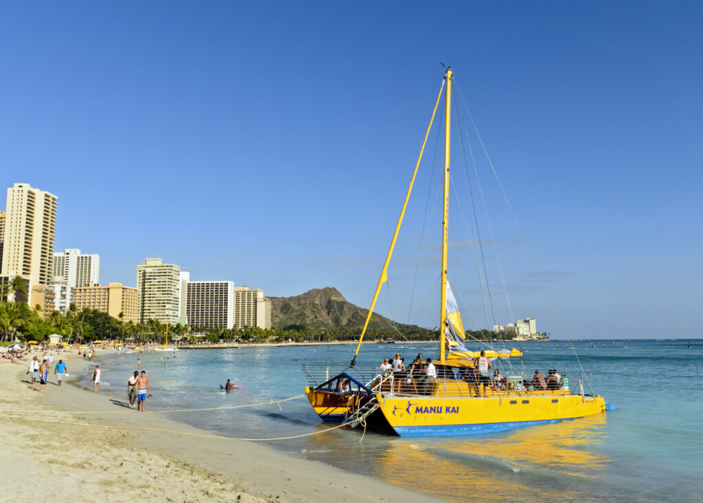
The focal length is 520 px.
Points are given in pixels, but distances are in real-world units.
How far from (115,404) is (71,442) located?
13372 mm

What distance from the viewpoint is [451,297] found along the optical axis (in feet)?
63.6

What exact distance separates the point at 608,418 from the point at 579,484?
12851 millimetres

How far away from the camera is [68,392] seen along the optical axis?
92.5 ft

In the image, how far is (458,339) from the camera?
1941 cm

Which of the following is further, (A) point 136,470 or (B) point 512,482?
(B) point 512,482

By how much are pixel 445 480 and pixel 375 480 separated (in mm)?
1798

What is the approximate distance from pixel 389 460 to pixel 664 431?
13809 millimetres

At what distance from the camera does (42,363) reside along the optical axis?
29.6 meters

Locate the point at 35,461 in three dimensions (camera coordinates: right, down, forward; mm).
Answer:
(-5969, 3960, 9734)

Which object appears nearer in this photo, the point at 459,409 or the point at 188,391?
the point at 459,409

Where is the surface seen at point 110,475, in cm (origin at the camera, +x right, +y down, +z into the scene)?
(-439, 408, 938)

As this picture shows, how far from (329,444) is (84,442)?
7.03m

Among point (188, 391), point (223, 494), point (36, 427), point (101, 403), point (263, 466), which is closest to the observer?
point (223, 494)

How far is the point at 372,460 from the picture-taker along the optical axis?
14102 millimetres

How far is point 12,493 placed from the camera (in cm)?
770

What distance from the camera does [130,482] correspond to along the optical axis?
9.15 metres

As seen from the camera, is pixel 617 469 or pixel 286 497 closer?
pixel 286 497

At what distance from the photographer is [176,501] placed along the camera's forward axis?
8.27 meters

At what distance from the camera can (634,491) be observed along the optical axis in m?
12.3

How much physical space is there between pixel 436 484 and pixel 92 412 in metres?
14.2

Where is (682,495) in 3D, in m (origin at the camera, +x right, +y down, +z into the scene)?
(7.85, 5.77, 12.22)

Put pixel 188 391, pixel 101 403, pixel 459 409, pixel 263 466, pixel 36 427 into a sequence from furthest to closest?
pixel 188 391 → pixel 101 403 → pixel 459 409 → pixel 36 427 → pixel 263 466
